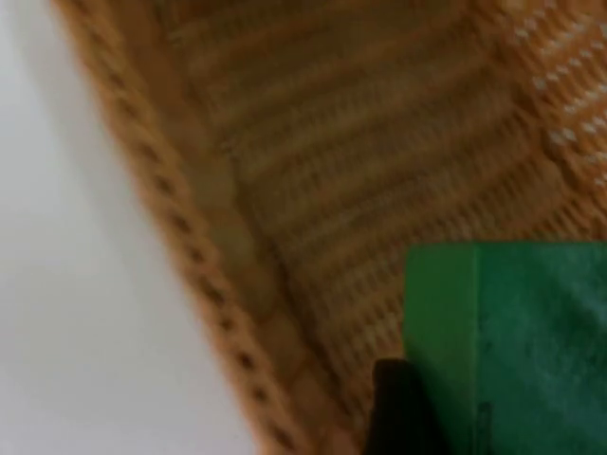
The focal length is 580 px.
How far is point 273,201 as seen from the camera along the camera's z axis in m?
0.239

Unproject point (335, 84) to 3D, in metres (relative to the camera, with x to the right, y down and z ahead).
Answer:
(0.012, -0.066, 0.251)

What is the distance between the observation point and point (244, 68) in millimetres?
247

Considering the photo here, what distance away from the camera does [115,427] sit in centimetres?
22.5

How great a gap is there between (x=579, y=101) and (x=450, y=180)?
0.203ft

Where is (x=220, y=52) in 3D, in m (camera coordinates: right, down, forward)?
(-0.037, -0.078, 0.247)

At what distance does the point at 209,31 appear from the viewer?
0.812ft

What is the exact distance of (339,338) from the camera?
0.233 meters

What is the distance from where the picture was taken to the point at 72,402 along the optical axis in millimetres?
224

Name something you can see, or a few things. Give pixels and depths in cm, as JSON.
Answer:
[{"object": "green cube", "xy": [513, 341], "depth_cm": 7.8}]

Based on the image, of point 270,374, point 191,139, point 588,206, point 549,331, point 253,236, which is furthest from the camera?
point 588,206

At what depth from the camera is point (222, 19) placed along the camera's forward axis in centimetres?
24.9

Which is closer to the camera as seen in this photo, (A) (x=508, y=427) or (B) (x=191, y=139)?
(A) (x=508, y=427)

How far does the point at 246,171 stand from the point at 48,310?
9.5 cm

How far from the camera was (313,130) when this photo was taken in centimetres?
24.6

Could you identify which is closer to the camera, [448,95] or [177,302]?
[177,302]

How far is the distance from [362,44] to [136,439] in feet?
0.617

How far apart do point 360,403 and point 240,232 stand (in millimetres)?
82
